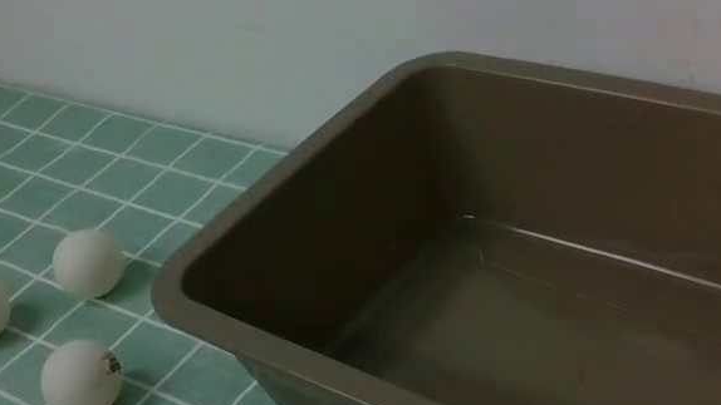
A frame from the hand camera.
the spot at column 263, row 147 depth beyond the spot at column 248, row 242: 22.0 cm
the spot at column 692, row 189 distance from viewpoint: 54.1 cm
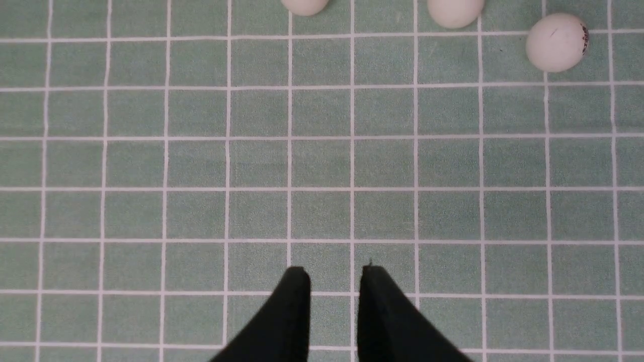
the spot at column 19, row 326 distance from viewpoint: 34.6 cm
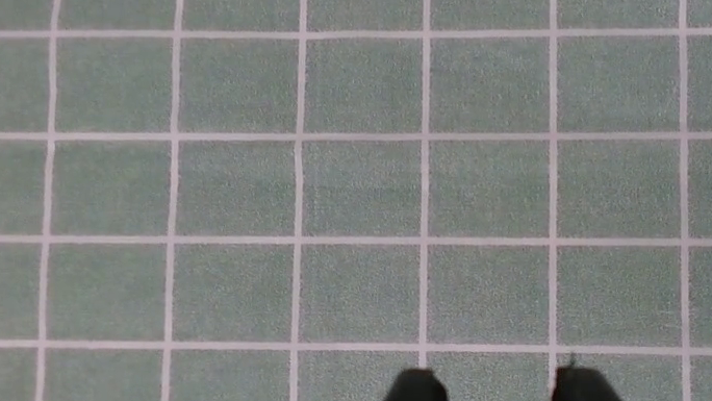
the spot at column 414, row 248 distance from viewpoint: 34.7 cm
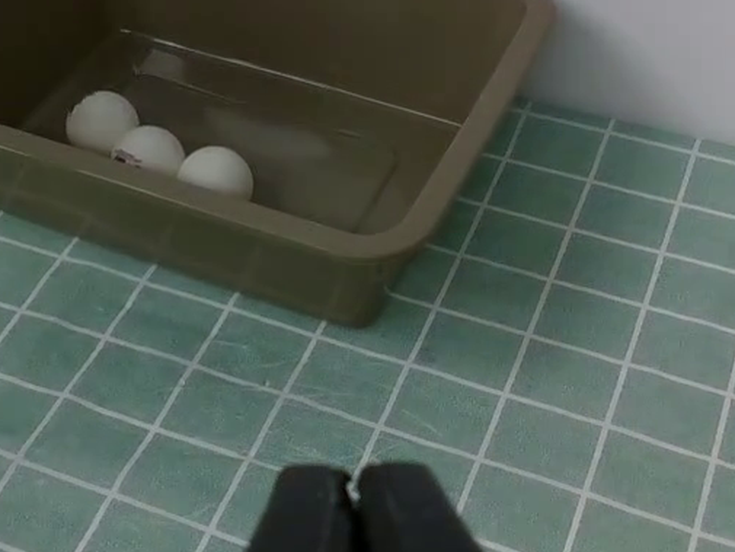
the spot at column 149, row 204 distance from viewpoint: 62.4 cm
